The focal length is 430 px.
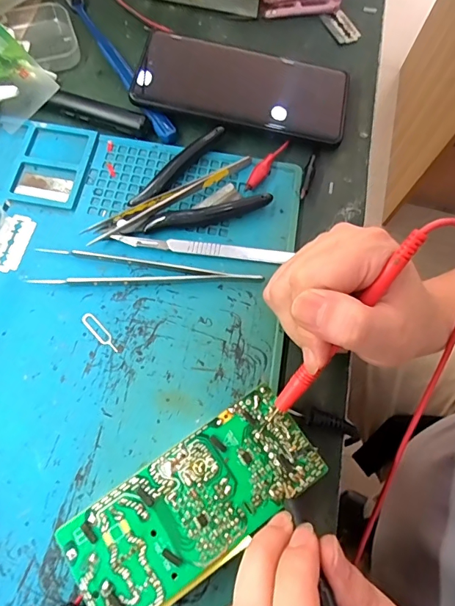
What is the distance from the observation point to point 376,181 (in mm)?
1284

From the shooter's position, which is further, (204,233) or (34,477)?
(204,233)

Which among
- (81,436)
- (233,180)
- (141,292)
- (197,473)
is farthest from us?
(233,180)

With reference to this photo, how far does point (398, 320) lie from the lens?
0.205m

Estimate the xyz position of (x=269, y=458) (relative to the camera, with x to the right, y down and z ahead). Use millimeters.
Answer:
(22, 83, 234)

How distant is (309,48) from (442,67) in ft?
3.103

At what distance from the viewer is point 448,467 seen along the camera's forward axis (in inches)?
13.53

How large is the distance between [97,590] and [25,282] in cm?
18.2

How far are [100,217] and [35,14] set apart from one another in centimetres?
21.0

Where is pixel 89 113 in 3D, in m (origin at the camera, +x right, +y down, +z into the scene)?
(-0.106, -0.146, 0.316)

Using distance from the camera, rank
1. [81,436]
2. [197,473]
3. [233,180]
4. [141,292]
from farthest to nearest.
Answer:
[233,180] → [141,292] → [81,436] → [197,473]

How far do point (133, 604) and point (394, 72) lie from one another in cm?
139.6

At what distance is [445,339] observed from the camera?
260 millimetres

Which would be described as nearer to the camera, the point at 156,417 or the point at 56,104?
the point at 156,417

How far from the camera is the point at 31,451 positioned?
0.252 meters

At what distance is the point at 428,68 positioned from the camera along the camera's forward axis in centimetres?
108.7

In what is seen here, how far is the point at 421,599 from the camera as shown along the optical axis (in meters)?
0.313

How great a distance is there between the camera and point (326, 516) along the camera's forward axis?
0.251 m

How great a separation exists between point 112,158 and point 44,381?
0.554 feet

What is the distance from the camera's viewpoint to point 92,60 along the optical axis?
0.343m

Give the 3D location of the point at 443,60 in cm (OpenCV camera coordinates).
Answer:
(54.7, -61.5, 105.4)

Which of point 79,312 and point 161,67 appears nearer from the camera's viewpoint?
point 79,312

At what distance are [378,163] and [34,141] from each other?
3.935 feet
